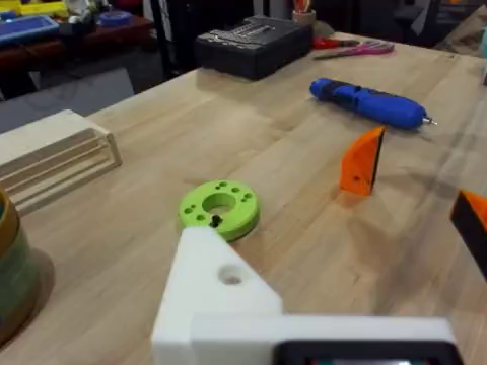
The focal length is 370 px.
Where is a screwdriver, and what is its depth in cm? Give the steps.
Location: (392, 110)
Opposite edges: (310, 90), (433, 120)
Apparent size = √((433 − 310)² + (120 − 90)²) = 127 px
Real size ≈ 21.2 cm
Depth = focal length × real size ÷ apparent size = 370 × 21.2 ÷ 127 = 61.8 cm
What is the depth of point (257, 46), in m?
0.716
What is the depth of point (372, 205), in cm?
44.1
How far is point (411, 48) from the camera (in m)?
0.886
